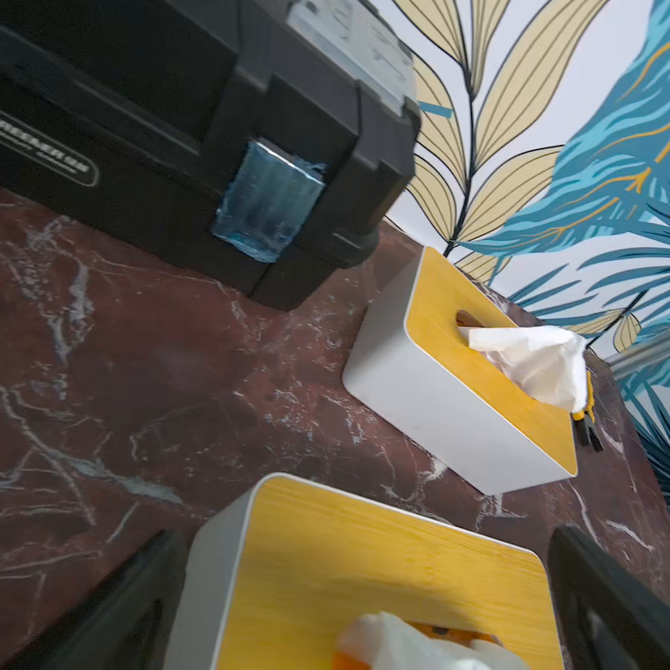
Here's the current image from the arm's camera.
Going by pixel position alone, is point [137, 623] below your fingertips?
yes
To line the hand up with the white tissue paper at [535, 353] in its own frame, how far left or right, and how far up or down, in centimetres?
right: 14.1 and down: 7.4
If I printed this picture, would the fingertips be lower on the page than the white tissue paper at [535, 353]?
yes
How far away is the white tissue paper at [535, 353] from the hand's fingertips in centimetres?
26.6
